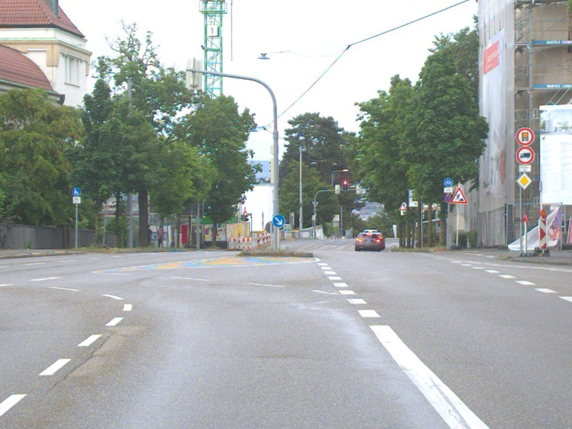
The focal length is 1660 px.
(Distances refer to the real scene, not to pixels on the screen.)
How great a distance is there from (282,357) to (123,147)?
62090mm

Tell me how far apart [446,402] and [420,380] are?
1.44m

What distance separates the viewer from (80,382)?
14.0 m

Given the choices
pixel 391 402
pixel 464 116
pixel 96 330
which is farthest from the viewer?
pixel 464 116

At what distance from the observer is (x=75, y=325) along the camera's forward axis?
20.2 metres

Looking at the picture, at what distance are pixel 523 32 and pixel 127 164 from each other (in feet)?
64.0

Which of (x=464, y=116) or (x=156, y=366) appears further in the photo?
(x=464, y=116)

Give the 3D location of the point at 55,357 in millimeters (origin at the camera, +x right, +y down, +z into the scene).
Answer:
(-2267, 1395, 16382)

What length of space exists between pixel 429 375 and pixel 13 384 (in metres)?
3.66

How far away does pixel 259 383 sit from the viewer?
14.0m

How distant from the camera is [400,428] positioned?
11.3 m

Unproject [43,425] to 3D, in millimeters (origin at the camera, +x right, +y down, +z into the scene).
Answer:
(-1667, 1444, 11444)

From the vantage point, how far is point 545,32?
78.5m

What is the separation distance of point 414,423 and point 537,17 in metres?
69.8

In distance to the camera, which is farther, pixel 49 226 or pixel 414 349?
pixel 49 226

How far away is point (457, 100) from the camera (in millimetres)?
75709

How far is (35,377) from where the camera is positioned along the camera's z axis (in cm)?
1436

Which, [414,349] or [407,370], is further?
[414,349]

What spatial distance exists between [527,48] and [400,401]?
211 feet

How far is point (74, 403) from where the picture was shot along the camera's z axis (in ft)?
41.1

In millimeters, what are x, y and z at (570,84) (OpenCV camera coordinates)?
(12886, -5837, 75161)

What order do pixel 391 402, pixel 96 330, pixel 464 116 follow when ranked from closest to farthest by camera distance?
pixel 391 402 < pixel 96 330 < pixel 464 116

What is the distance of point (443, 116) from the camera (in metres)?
75.5
